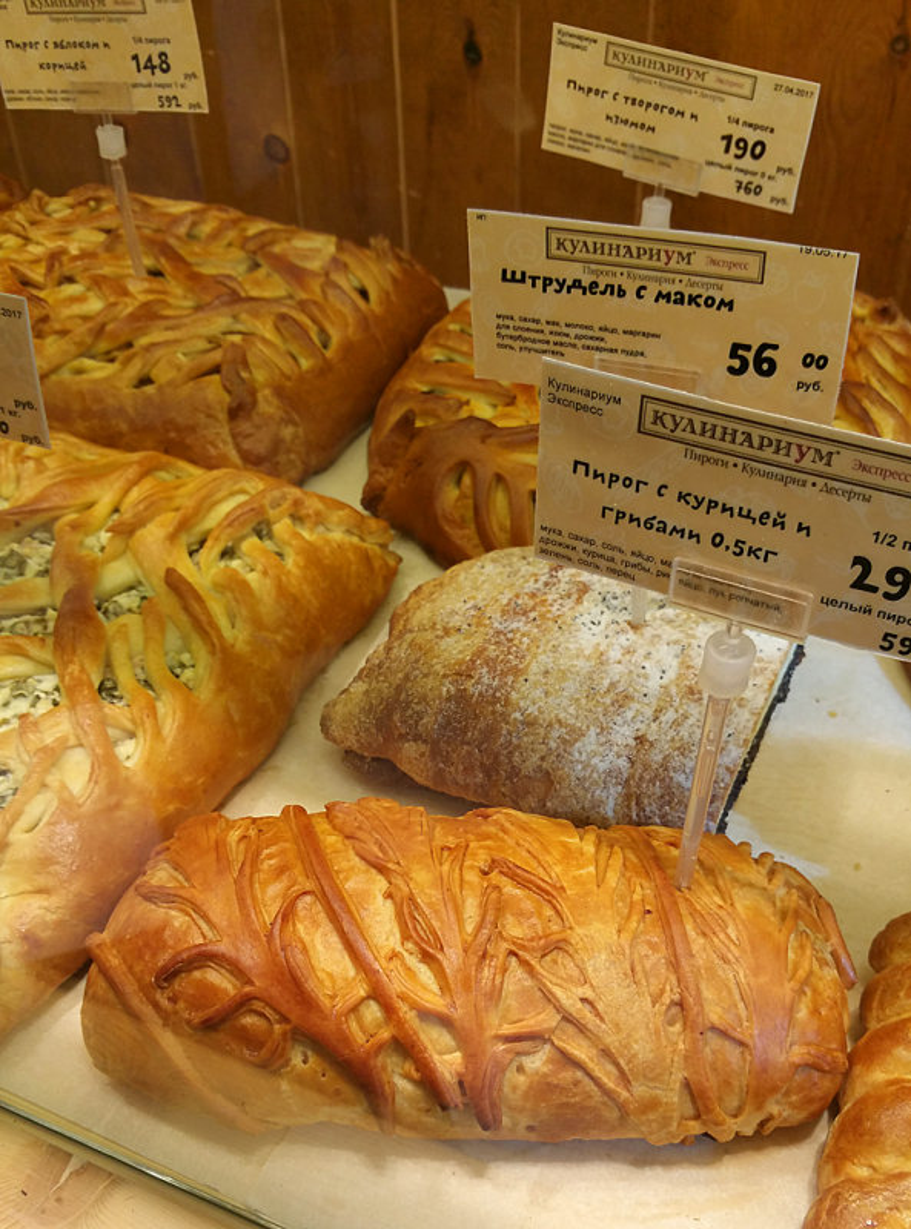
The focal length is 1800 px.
the clear plastic tag holder at pixel (727, 667) distance to camera	0.440m
line length the clear plastic tag holder at pixel (727, 667) to the price tag card at pixel (662, 308)	0.138m
sensor-to-braided pastry loaf at pixel (470, 977) distance	0.455m
the price tag card at pixel (662, 308) vs the braided pastry loaf at pixel (470, 977) (larger)	the braided pastry loaf
